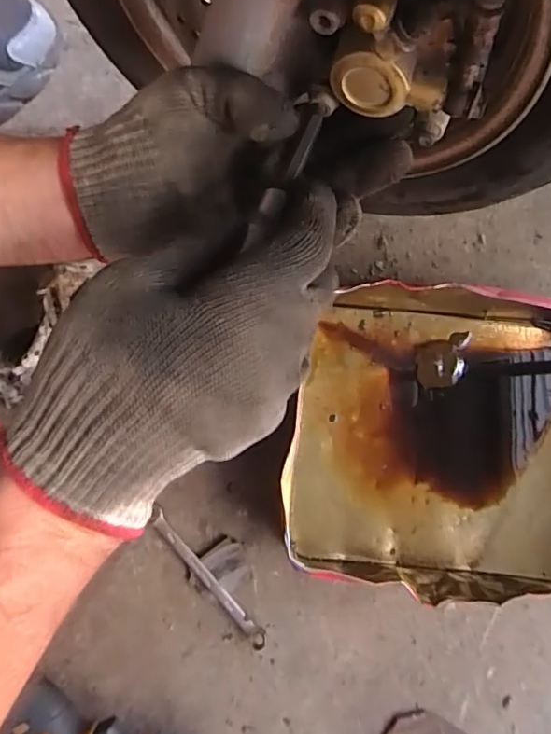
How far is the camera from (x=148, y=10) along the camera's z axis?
1.080 feet

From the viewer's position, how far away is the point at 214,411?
0.204 metres

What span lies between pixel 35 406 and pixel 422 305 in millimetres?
338

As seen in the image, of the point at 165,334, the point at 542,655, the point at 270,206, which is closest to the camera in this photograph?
the point at 165,334

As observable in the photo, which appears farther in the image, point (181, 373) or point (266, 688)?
point (266, 688)

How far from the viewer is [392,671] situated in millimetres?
451

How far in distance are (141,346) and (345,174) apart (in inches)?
5.17

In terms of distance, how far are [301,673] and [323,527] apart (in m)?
0.111

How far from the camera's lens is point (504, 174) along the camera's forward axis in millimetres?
328

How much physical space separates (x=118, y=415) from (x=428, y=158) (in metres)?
0.281

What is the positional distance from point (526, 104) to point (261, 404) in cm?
23.1

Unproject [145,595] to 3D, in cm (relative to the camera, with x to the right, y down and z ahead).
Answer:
(-10.2, 17.7, 46.7)

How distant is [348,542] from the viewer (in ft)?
1.498

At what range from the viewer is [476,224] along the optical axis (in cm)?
46.1

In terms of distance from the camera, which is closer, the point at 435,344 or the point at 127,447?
the point at 127,447

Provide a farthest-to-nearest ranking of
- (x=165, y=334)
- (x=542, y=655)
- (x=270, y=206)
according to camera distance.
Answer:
1. (x=542, y=655)
2. (x=270, y=206)
3. (x=165, y=334)

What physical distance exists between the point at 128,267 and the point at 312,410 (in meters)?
0.280

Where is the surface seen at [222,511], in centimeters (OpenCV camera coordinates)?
(-4.2, 11.5, 46.8)

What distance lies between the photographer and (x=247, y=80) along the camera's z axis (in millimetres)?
235

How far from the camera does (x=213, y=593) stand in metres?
0.455

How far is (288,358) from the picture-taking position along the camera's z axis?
0.683 ft

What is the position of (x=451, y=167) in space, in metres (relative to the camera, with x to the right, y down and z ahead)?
(0.123, -0.141, 0.346)
